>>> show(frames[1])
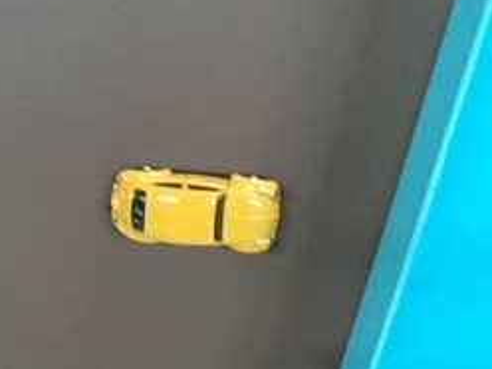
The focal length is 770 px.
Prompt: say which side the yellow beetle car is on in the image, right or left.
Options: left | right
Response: left

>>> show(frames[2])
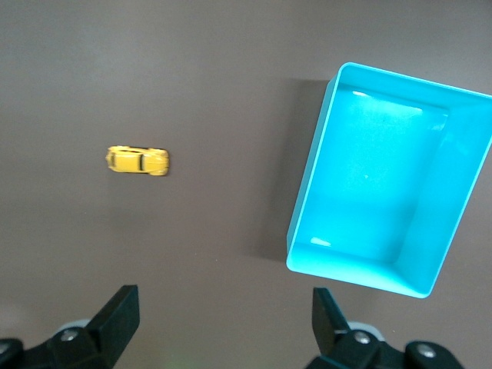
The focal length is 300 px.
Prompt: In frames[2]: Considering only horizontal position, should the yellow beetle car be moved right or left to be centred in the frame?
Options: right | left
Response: right

